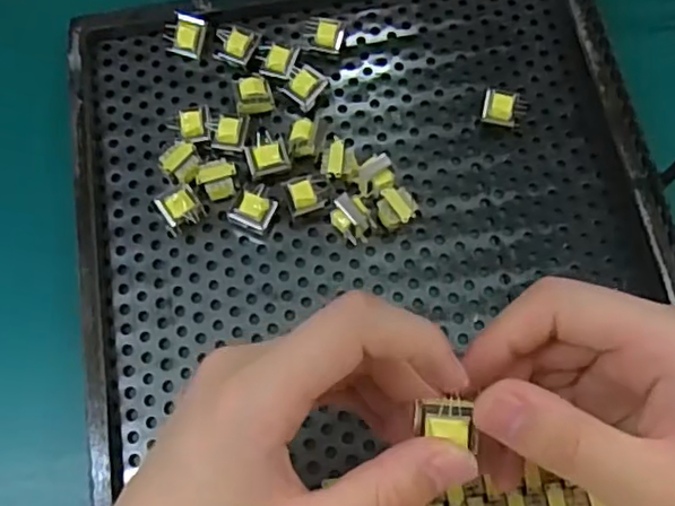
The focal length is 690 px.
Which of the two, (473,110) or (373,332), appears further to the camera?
(473,110)

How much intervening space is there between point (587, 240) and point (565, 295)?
0.134m

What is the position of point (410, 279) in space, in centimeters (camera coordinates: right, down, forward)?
(3.6, 1.3, 33.5)

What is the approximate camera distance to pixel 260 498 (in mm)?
196

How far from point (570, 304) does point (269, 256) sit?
162 mm

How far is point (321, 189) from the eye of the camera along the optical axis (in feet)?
1.124

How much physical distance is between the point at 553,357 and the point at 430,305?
101mm

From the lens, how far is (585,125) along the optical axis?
363mm

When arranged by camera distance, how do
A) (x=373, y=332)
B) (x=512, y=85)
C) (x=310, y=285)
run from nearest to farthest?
(x=373, y=332) → (x=310, y=285) → (x=512, y=85)

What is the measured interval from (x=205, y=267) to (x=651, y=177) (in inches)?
8.65

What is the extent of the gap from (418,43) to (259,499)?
0.269m

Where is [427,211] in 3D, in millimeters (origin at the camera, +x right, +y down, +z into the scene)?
(45, -21, 346)

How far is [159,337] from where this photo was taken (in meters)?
0.325

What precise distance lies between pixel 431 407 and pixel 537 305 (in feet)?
0.154

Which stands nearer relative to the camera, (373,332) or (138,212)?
(373,332)

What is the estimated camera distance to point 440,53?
0.376m

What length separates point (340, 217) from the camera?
32.8 centimetres

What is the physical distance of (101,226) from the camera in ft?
1.125

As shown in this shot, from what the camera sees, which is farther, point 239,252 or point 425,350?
point 239,252

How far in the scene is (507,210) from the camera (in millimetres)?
346

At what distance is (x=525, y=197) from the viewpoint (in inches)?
13.71

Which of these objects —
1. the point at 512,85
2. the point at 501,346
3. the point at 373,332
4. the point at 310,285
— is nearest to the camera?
the point at 373,332

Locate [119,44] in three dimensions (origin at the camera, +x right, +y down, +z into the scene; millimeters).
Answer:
(-120, -115, 377)
